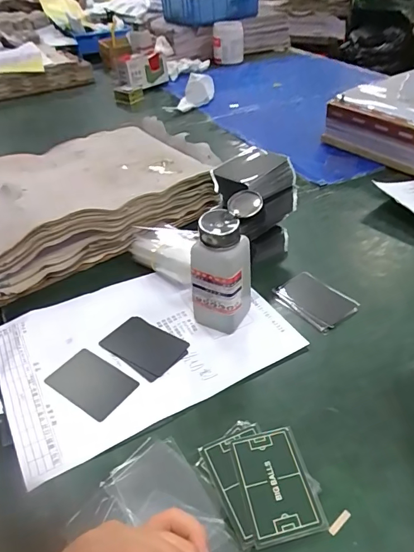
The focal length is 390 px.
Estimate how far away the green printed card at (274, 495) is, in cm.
32.3
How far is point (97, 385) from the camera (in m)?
0.401
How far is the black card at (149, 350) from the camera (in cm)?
43.9
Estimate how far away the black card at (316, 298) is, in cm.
48.5
